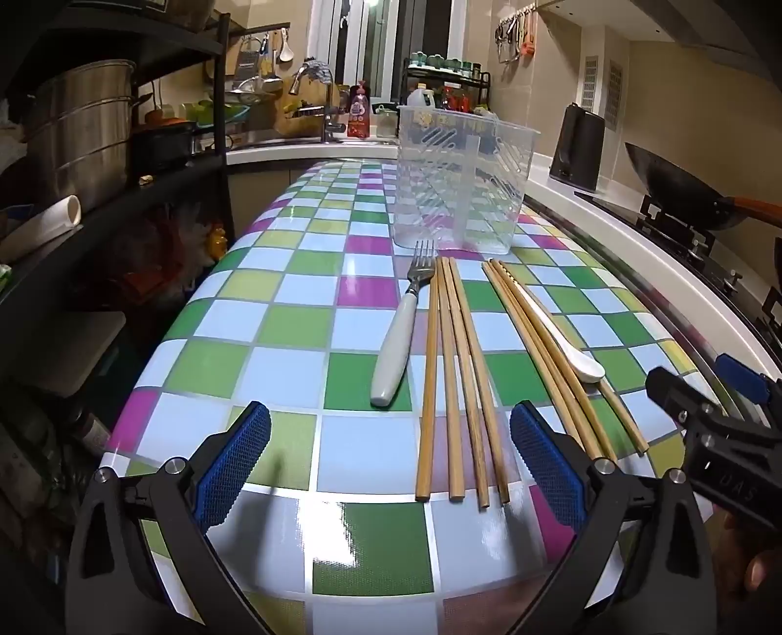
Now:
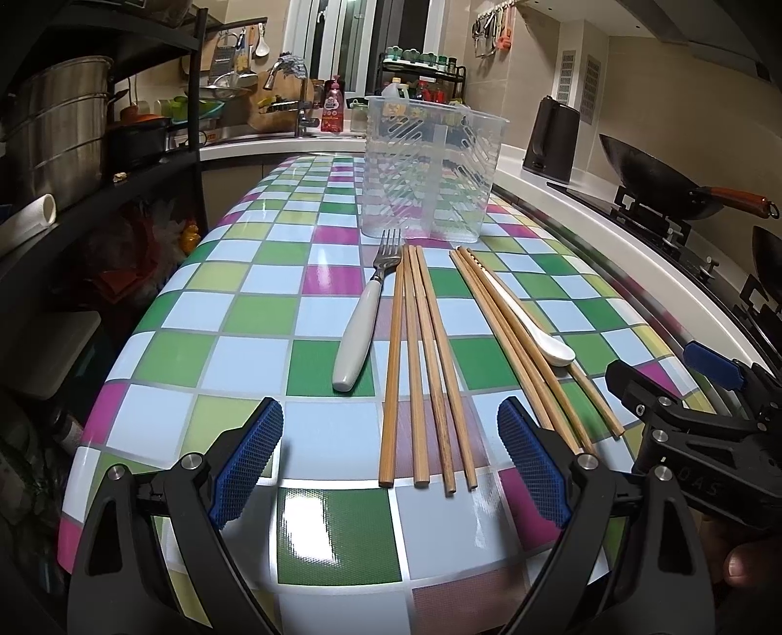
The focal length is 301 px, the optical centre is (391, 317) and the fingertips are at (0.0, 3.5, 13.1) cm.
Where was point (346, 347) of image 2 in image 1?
[384, 361]
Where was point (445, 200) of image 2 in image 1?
[476, 209]
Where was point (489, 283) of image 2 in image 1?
[522, 297]
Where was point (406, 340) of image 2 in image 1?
[442, 354]
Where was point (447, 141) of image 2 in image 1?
[480, 151]
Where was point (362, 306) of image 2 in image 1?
[399, 320]
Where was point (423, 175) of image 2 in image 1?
[456, 184]
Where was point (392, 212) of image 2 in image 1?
[425, 222]
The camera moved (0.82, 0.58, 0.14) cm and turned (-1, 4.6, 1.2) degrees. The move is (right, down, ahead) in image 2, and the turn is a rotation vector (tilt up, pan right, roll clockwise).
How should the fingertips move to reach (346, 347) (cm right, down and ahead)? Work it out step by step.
Match in image 1: (384, 361)
Lens distortion: small
With the camera's turn undone = (384, 361) rotated by (1, -4.6, -1.2) degrees = (361, 356)
Shift in x = 361 − 346 = 15 px
Pixels from centre = 361 − 391 = -30 px
Depth = (focal length × move right − pixels from centre × move ahead) ÷ shift = (301 × 0.82 − (-30) × 0.14) ÷ 15 = (246.82 − (-4.2)) ÷ 15 = 251.02 ÷ 15 = 16.7 cm
Right of the camera = (x − centre x) × depth ÷ focal length = (346 − 391) × 16.7 ÷ 301 = -2.5 cm
Down from the camera = (y − centre y) × depth ÷ focal length = (347 − 317) × 16.7 ÷ 301 = 1.7 cm
Offset = (right, down, depth) − fingertips = (-2.5, 1.7, 16.7) − (0.0, 3.5, 13.1) = (-2.5, -1.8, 3.6) cm
Would closing now pinch that exact spot? no
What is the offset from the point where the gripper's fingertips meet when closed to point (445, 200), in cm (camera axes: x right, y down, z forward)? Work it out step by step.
Match in image 1: (476, 209)
Lens distortion: small
With the camera's turn undone = (476, 209) rotated by (1, -4.6, -1.2) degrees = (449, 204)
Shift in x = 449 − 445 = 4 px, too small to triangulate
Depth by eye ≈ 31.1 cm
Right of the camera ≈ 5.9 cm
Down from the camera ≈ -13.0 cm
Offset = (right, down, depth) − fingertips = (5.9, -13.0, 31.1) − (0.0, 3.5, 13.1) = (5.9, -16.5, 18.0) cm
Would closing now pinch that exact spot? no
